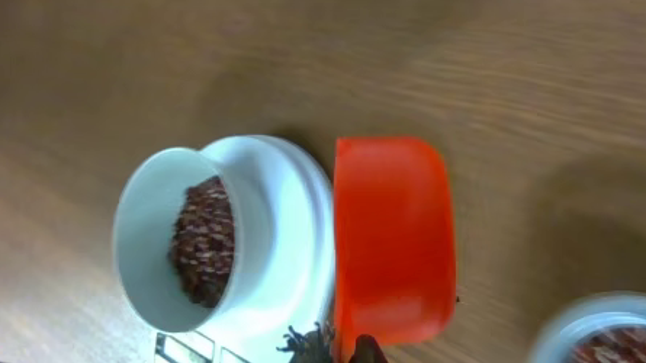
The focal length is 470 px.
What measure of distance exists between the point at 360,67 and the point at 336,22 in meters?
0.04

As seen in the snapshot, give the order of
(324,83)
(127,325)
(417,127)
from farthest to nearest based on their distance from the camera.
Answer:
(127,325) → (324,83) → (417,127)

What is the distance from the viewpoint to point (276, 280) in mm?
320

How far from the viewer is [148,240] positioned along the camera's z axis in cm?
35.5

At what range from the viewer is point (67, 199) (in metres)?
0.53

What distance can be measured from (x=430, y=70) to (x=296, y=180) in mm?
116

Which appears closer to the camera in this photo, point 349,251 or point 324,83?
point 349,251

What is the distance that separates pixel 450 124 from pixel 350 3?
0.12 metres

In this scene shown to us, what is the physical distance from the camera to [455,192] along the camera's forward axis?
0.970ft

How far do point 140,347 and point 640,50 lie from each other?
459mm

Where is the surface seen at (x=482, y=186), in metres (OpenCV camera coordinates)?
(0.099, 0.003, 0.286)

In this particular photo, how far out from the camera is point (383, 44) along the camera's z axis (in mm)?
333

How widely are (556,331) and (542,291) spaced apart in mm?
75

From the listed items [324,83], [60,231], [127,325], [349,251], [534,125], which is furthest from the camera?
[60,231]

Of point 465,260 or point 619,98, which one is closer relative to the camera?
point 619,98

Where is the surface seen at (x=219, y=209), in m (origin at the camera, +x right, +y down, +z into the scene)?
(-0.072, 0.020, 0.337)

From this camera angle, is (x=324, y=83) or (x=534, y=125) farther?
(x=324, y=83)

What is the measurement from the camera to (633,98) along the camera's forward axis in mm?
246

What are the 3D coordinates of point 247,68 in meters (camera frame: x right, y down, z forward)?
(-0.063, -0.095, 0.402)

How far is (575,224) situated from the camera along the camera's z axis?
256mm

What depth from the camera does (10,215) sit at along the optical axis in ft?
1.97

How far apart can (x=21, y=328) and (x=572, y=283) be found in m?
0.59

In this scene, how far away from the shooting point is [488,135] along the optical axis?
28.7 cm
